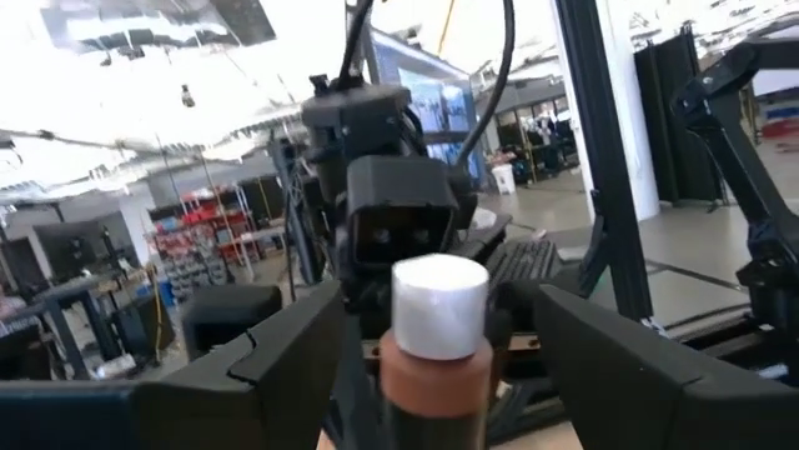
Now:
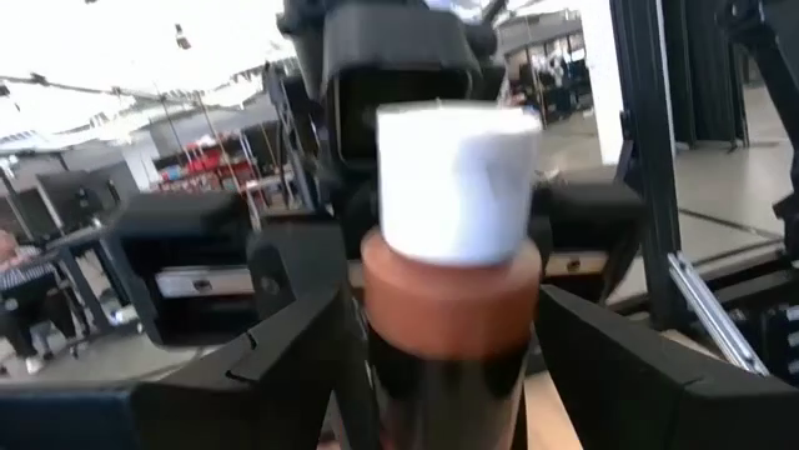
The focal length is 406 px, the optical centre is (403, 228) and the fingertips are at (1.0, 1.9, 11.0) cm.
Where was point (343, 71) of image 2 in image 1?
[362, 209]
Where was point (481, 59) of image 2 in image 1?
[462, 193]
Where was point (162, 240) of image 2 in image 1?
[223, 327]
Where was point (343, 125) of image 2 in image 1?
[359, 241]
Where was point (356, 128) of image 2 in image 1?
[368, 241]
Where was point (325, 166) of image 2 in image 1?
[344, 267]
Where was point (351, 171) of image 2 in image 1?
[363, 270]
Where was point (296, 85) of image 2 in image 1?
[312, 184]
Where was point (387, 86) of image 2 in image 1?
[393, 215]
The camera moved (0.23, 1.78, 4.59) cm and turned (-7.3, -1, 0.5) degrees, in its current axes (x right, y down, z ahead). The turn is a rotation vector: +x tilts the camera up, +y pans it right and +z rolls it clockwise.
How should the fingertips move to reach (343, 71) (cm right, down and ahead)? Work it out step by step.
In image 1: (362, 209)
Lens distortion: small
Without the rotation = (362, 209) rotated by (7.3, 1, -0.5) degrees = (368, 157)
Shift in y = 157 − 71 = 86 px
Pixels from centre = 157 − 228 = -71 px
Depth = (focal length × move down − pixels from centre × move ahead) ÷ shift = (406 × 1.78 − (-71) × 4.59) ÷ 86 = (722.68 − (-325.89)) ÷ 86 = 1048.57 ÷ 86 = 12.2 cm
Right of the camera = (x − centre x) × depth ÷ focal length = (343 − 403) × 12.2 ÷ 406 = -1.8 cm
Down from the camera = (y − centre y) × depth ÷ focal length = (71 − 228) × 12.2 ÷ 406 = -4.7 cm
Offset = (right, down, depth) − fingertips = (-1.8, -4.7, 12.2) − (1.0, 1.9, 11.0) = (-2.8, -6.6, 1.2) cm
If I closed now, would that point be between the fingertips? no
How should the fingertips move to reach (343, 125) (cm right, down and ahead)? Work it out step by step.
In image 1: (359, 241)
Lens distortion: small
Without the rotation = (359, 241) rotated by (7.3, 1, -0.5) degrees = (366, 190)
Shift in y = 190 − 125 = 65 px
Pixels from centre = 190 − 228 = -38 px
Depth = (focal length × move down − pixels from centre × move ahead) ÷ shift = (406 × 1.78 − (-38) × 4.59) ÷ 65 = (722.68 − (-174.42)) ÷ 65 = 897.1 ÷ 65 = 13.8 cm
Right of the camera = (x − centre x) × depth ÷ focal length = (343 − 403) × 13.8 ÷ 406 = -2.0 cm
Down from the camera = (y − centre y) × depth ÷ focal length = (125 − 228) × 13.8 ÷ 406 = -3.5 cm
Offset = (right, down, depth) − fingertips = (-2.0, -3.5, 13.8) − (1.0, 1.9, 11.0) = (-3.0, -5.4, 2.8) cm
If I closed now, would that point be between the fingertips? no
